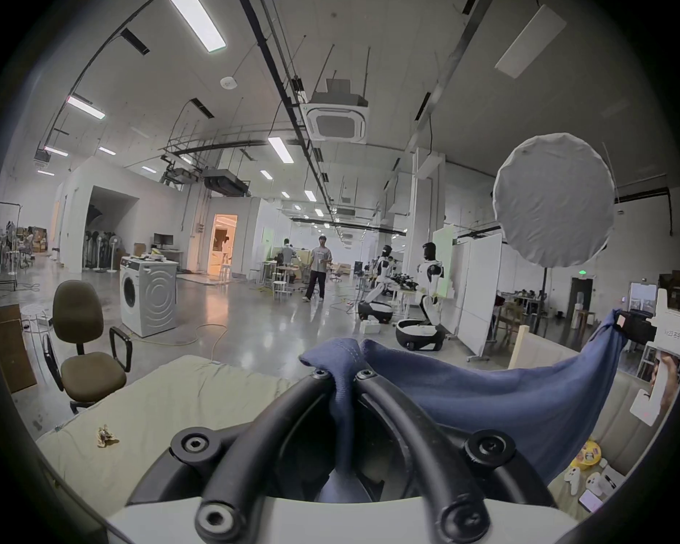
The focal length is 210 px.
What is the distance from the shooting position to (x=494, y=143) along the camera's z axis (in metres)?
3.917

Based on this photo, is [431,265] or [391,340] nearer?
[431,265]

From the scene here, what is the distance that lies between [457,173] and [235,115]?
7569 millimetres

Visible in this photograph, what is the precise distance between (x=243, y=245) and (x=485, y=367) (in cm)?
731.3

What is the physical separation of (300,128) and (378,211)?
502.4 centimetres

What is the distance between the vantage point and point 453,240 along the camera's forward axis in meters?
4.012

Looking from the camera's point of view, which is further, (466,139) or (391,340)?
(466,139)

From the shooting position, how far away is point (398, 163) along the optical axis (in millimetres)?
6312

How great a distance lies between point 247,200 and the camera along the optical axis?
6697 millimetres

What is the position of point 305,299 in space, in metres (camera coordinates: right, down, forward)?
(-0.898, 0.721, 5.355)

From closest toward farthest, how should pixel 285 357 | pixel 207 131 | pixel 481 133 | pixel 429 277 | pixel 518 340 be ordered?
pixel 518 340 → pixel 285 357 → pixel 429 277 → pixel 481 133 → pixel 207 131

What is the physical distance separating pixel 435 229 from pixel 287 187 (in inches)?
220.14

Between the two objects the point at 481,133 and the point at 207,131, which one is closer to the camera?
the point at 481,133

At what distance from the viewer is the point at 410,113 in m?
4.115

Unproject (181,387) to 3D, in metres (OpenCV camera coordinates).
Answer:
(-0.699, 0.506, 0.635)

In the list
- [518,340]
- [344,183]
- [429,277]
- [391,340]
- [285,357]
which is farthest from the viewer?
[344,183]

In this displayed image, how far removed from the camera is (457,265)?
361.0 cm

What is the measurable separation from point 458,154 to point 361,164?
361.4cm

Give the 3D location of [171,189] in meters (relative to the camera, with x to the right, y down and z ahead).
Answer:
(-5.924, -2.881, 5.290)

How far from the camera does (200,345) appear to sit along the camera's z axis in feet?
6.263

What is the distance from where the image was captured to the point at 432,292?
262.7cm

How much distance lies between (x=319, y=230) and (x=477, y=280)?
5.875 m

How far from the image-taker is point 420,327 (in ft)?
8.953
